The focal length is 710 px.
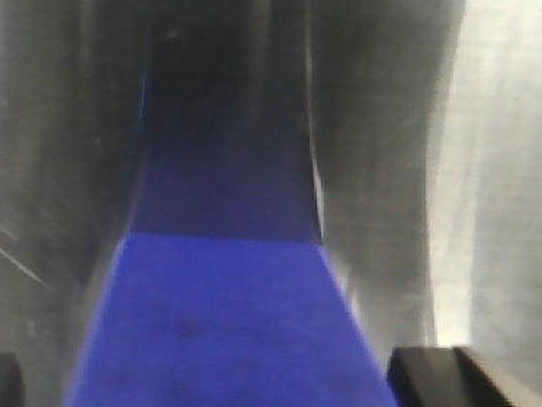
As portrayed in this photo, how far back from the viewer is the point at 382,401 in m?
0.090

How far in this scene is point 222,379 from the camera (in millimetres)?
94

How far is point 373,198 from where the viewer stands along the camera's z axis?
149 mm

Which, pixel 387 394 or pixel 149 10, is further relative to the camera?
pixel 149 10

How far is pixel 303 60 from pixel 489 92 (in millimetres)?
37

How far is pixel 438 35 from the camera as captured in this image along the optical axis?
0.142 metres

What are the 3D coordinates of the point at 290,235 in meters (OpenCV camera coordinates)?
(0.004, 0.007, 0.150)

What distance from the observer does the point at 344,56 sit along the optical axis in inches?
5.54

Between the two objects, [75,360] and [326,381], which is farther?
[75,360]

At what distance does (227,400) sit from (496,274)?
0.279ft

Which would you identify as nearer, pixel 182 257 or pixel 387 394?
pixel 387 394

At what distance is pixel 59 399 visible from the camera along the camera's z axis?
0.516 ft

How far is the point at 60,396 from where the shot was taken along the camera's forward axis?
15.7 cm

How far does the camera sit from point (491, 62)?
0.144 m

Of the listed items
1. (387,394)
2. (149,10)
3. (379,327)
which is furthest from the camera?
(379,327)

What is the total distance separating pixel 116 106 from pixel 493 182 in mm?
77

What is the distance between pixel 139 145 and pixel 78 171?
0.014m

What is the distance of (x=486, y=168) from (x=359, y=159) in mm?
26

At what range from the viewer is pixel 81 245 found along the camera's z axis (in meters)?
0.147

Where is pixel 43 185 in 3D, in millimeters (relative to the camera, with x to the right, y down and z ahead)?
(-46, -4, 143)

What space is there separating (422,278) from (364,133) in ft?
0.110

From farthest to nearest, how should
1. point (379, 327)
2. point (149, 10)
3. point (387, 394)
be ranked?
1. point (379, 327)
2. point (149, 10)
3. point (387, 394)

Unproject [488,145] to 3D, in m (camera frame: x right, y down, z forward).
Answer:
(0.043, -0.012, 0.148)
